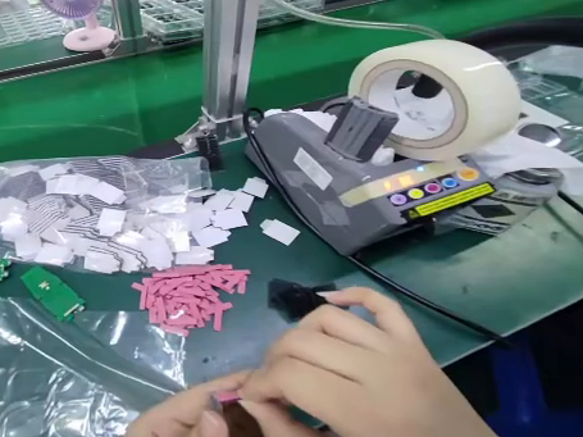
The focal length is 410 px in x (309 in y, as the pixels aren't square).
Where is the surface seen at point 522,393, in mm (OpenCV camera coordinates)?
(402, 413, 1085)

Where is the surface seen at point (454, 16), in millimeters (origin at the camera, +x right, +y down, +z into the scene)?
(440, -710, 1117)

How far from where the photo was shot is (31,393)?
0.343m

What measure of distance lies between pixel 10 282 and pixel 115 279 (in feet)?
0.342

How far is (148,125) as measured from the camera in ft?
2.973

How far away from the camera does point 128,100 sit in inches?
30.42

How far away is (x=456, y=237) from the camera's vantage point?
1.725ft

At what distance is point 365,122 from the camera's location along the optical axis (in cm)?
34.2

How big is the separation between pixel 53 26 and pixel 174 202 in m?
0.671

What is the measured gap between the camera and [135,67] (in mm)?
702

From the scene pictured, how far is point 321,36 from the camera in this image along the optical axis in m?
0.803

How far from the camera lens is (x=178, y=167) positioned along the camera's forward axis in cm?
47.2

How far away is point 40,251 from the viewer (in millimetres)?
397

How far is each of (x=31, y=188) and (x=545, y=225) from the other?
570 mm

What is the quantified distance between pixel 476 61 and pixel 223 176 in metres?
0.300

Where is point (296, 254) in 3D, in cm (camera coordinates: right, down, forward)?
(0.1, 4.6, 46.3)
